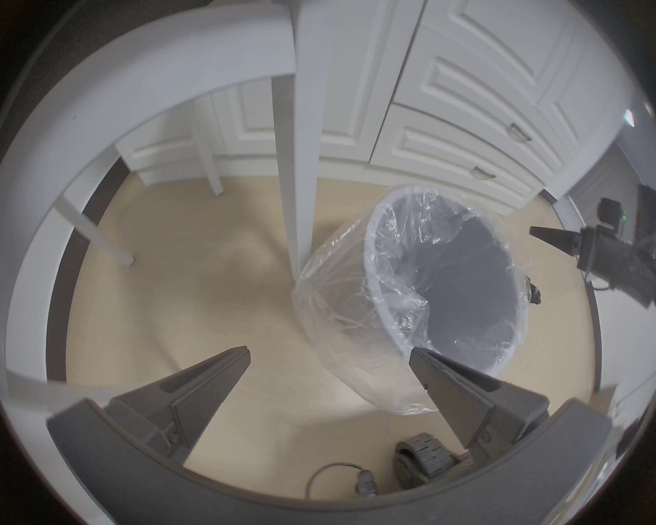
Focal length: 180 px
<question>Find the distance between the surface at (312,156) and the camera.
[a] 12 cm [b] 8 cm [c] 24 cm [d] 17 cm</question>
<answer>[a]</answer>
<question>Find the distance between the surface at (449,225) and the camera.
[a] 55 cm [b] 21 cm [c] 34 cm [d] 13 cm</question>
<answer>[b]</answer>
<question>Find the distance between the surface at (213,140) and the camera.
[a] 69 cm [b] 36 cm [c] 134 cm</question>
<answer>[b]</answer>
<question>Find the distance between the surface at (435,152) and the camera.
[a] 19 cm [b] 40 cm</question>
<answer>[b]</answer>
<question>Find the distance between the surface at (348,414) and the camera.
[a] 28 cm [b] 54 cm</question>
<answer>[a]</answer>
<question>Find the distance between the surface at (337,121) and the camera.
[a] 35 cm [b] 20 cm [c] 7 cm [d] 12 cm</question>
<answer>[a]</answer>
